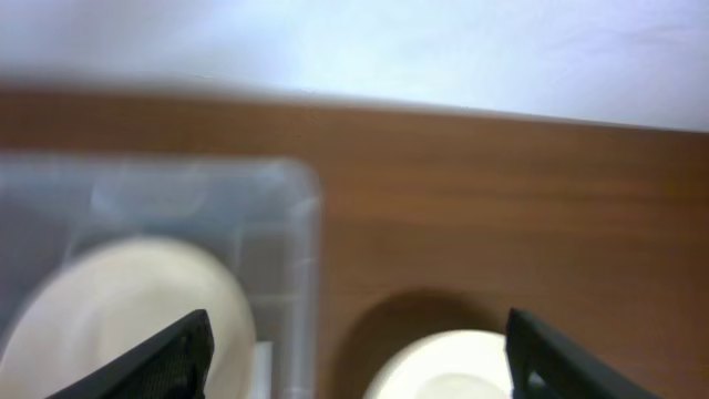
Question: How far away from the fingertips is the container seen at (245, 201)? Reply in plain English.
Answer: The distance separating the container from the fingertips is 8.6 inches.

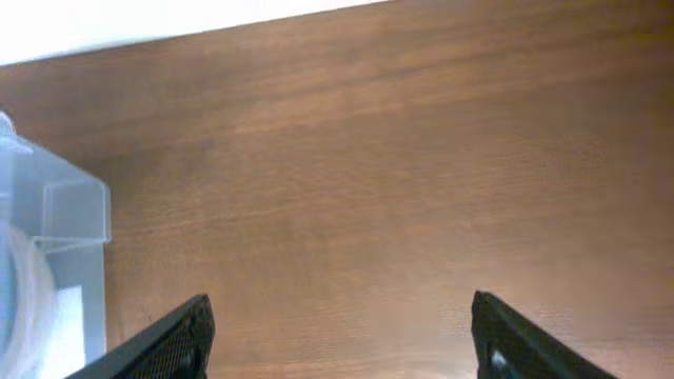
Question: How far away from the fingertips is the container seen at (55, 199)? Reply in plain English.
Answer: The distance separating the container from the fingertips is 16.2 inches.

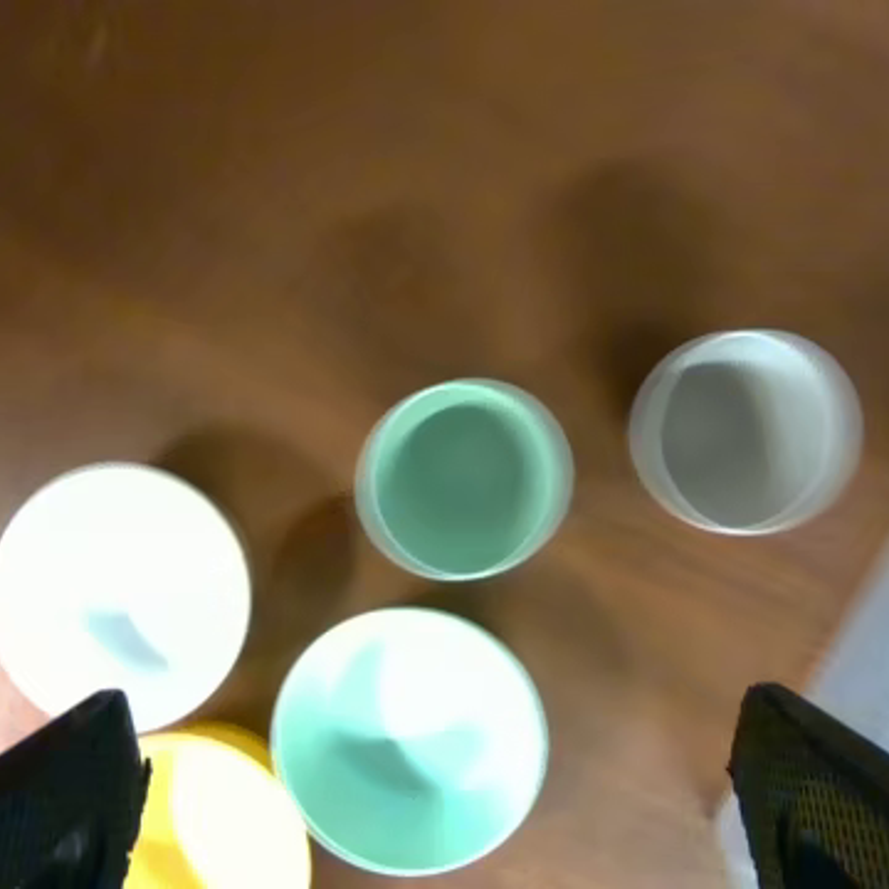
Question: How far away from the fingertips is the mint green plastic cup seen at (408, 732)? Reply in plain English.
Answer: The distance separating the mint green plastic cup seen at (408, 732) from the fingertips is 12.6 inches.

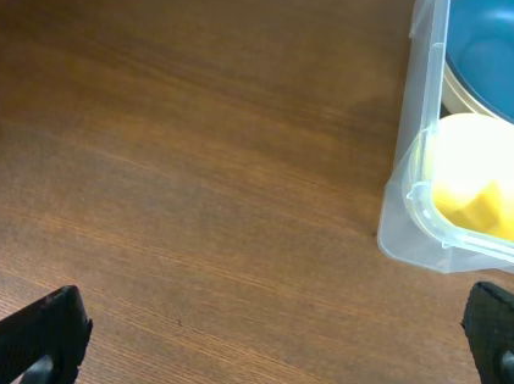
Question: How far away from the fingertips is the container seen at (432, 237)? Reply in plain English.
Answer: The distance separating the container seen at (432, 237) from the fingertips is 7.8 inches.

